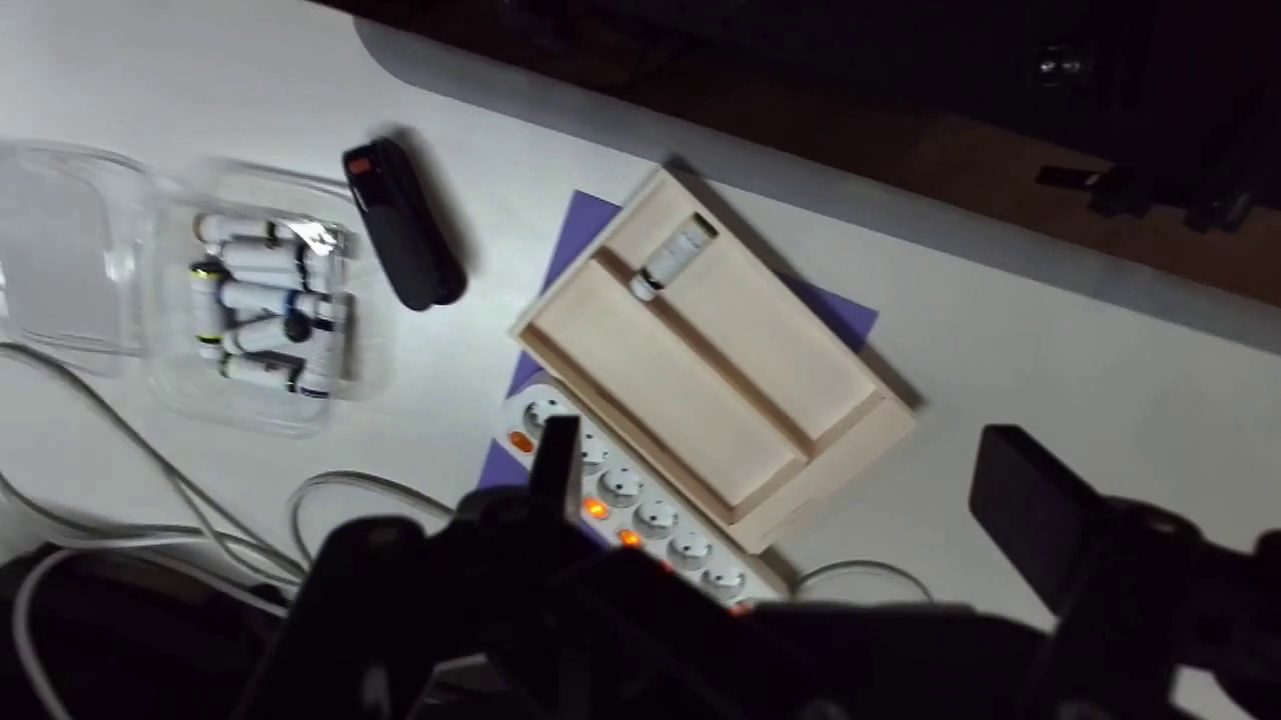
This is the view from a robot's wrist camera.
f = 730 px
Roughly how far is the wooden tray at (709,368) from the white power strip at (637,513) in the actual scene?
1: 15.1 cm 2: 32.8 cm 3: 7.0 cm 4: 71.2 cm
=> 1
Planning a pinch grasp: is the wooden tray narrower than the 36 cm finger gap?
1: No 2: Yes
=> 2
How far is the white power strip from where the picture was taken?
1: 65.3 cm 2: 36.9 cm 3: 11.7 cm 4: 20.8 cm
=> 1
Estimate the physical length of the wooden tray from the picture.
1: 9.7 cm 2: 29.4 cm 3: 16.9 cm
=> 2
